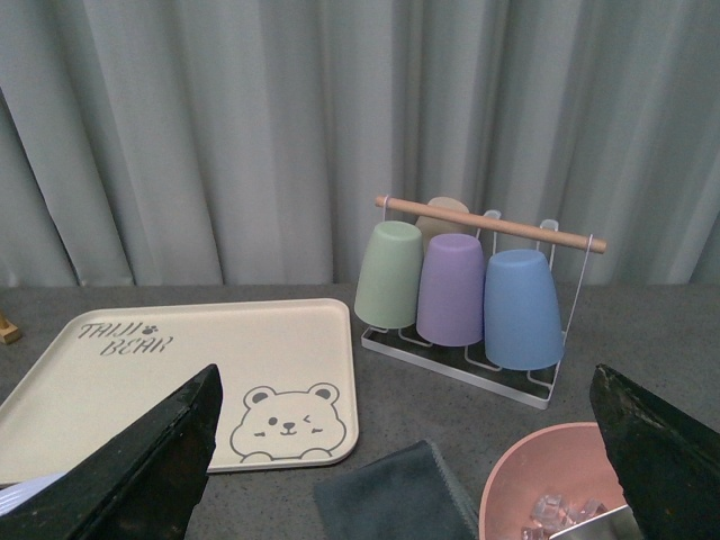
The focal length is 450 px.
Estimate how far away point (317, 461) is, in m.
0.410
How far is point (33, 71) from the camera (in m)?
0.528
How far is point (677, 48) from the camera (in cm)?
53.5
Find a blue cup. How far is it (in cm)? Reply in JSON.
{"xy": [523, 331], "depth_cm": 42.4}
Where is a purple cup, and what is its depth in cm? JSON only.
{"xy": [453, 264], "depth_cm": 44.5}
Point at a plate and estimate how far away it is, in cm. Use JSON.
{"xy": [281, 353], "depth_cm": 55.2}
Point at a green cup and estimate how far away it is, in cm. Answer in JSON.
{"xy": [388, 281], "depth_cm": 48.1}
